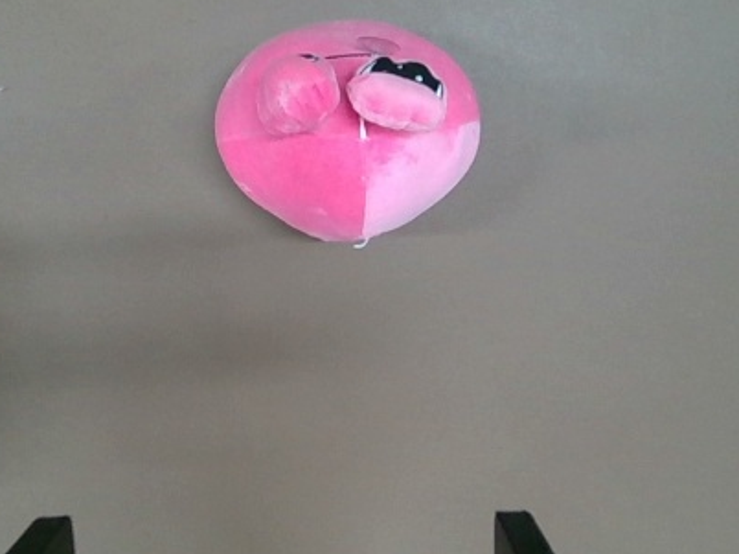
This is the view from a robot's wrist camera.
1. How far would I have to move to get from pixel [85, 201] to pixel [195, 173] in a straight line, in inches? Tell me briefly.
The actual distance between pixel [85, 201] and pixel [195, 173] is close to 3.8 inches.
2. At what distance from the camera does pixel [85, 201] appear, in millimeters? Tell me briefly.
Along the camera's viewing axis, pixel [85, 201] is 584 millimeters out.
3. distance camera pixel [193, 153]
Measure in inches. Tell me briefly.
Seen from the camera, pixel [193, 153] lies at a depth of 22.8 inches.
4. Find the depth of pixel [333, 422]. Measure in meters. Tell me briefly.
From the viewpoint of this photo, pixel [333, 422] is 0.631 meters away.
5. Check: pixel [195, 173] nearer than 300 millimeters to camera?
no
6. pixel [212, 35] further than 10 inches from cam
yes
